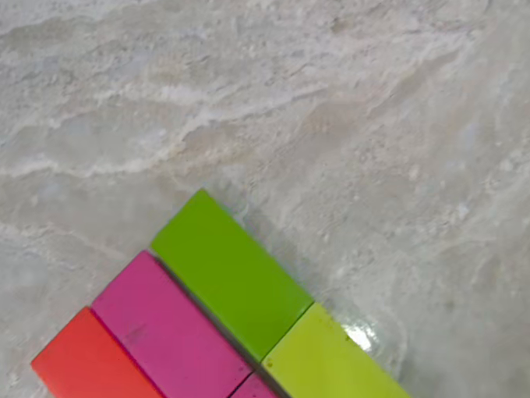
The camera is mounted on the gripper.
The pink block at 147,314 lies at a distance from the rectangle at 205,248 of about 1.2 in.
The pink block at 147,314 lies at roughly 7.7 in from the camera.
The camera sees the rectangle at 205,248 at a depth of 7.9 in.
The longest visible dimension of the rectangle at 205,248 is 2.3 in.
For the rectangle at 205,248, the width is 1.2 in.
